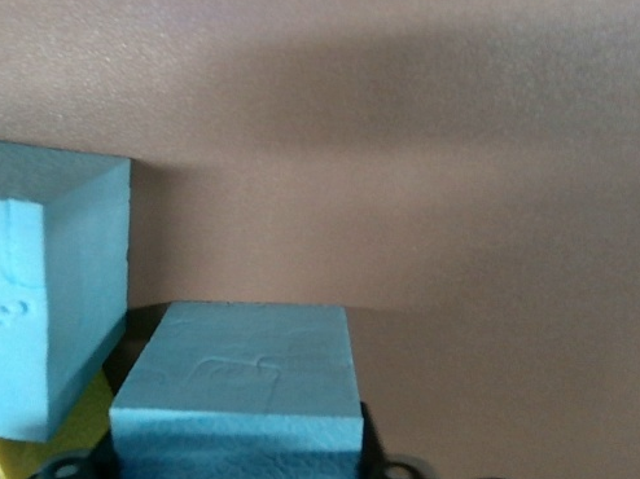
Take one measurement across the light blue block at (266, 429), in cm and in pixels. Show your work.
Physical size ~ 5.9 cm
Endpoints: (112, 429), (362, 429)
Size in pixels = 362 - 112 = 250 px
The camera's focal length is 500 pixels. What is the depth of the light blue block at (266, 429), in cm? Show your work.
Depth = focal length * physical size / size in pixels = 500 * 5.9 / 250 = 11.8 cm
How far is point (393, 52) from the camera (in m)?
0.145
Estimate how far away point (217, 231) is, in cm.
16.4
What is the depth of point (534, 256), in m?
0.163
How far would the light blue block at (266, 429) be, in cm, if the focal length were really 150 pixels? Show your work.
Depth = focal length * physical size / size in pixels = 150 * 5.9 / 250 = 3.5 cm
